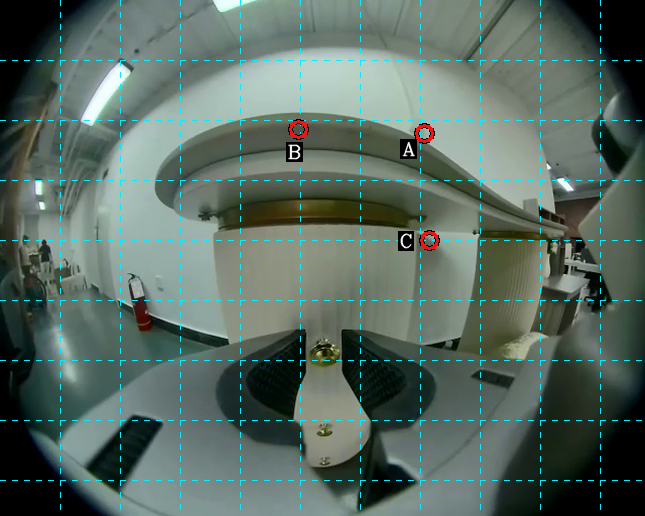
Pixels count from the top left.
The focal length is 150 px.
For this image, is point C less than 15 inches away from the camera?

no

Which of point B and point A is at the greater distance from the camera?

Seen from the camera, of point B and point A the further one is point A.

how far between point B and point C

A string stretched from point B to point C would measure 30.8 inches.

